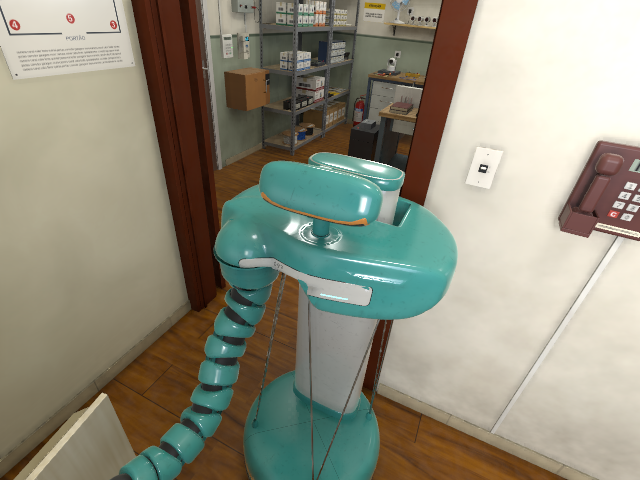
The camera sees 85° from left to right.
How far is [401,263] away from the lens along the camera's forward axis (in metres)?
0.723

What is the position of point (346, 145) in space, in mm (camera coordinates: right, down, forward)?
(366, -1306, 4799)

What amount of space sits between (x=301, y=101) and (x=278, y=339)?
10.285ft

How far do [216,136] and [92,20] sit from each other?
2520 millimetres

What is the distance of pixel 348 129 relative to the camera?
545.0 cm

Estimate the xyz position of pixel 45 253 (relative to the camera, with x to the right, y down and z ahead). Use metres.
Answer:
(-0.969, 0.048, 1.225)

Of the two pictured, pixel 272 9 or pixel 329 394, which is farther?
pixel 272 9

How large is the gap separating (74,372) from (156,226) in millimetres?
705

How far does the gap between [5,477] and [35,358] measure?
0.467 meters

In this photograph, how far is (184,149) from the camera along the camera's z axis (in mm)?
1586

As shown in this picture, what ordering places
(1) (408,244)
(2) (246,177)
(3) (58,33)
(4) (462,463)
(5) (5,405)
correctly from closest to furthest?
(1) (408,244)
(3) (58,33)
(5) (5,405)
(4) (462,463)
(2) (246,177)

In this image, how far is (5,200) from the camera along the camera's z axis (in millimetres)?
1070

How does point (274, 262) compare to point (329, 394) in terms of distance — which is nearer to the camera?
point (274, 262)

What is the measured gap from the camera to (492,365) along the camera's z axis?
4.390 feet

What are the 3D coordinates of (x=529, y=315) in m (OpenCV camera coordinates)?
(0.707, 0.255, 1.172)

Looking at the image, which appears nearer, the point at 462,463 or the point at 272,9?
the point at 462,463

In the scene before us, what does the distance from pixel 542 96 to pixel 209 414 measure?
1.165 meters

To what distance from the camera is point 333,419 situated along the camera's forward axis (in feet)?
4.527

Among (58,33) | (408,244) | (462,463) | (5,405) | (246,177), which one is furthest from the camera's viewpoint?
(246,177)

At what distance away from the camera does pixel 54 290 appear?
1294mm

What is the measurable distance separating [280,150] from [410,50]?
7.728ft

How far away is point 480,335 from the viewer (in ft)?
4.251

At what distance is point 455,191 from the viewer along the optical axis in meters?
1.079
